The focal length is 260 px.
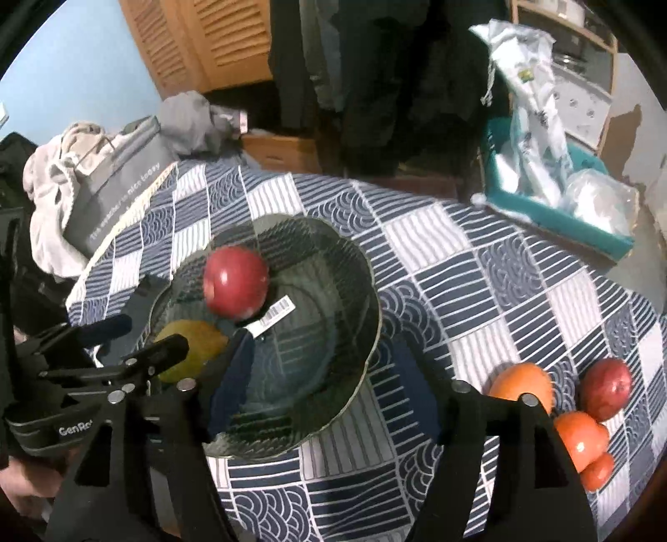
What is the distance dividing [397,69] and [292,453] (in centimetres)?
55.9

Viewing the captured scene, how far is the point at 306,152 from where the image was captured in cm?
73.0

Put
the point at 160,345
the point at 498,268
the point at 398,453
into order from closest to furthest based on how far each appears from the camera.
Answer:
the point at 160,345 → the point at 398,453 → the point at 498,268

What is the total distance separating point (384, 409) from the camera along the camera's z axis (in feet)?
0.558

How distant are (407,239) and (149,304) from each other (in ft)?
1.108

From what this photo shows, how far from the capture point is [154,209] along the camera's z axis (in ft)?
1.311

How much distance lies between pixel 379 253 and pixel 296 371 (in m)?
0.142

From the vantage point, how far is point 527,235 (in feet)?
0.731

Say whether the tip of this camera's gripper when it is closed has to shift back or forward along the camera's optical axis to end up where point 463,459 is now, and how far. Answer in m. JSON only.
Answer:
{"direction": "back", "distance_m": 0.086}

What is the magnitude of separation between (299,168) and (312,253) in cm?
60.4

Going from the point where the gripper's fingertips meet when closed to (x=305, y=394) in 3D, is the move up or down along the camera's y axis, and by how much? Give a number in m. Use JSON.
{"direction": "down", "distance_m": 0.073}

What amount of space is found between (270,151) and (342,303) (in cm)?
73.7

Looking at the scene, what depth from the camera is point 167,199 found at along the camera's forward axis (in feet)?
1.331

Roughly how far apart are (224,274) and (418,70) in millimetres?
503

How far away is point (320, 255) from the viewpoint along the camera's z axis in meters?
0.276

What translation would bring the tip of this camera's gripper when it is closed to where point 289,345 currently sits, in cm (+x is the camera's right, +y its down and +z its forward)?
(-3.3, 3.7, 11.0)

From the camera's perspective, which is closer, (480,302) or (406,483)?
(406,483)

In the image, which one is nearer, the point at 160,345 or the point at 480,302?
the point at 160,345

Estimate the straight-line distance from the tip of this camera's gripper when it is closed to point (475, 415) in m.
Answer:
0.085

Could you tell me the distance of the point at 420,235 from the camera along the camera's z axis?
0.253m

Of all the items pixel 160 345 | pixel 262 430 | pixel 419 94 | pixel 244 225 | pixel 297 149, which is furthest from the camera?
pixel 297 149

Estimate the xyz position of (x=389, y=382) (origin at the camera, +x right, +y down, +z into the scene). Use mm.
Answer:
(52, 88, 182)

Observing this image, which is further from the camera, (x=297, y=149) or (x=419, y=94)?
(x=297, y=149)

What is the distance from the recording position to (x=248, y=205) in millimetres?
356

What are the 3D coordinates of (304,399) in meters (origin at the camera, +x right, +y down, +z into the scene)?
(-0.016, 0.113, 0.204)

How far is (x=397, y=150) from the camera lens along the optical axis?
64.3cm

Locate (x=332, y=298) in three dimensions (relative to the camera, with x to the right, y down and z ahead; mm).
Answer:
(9, 29, 255)
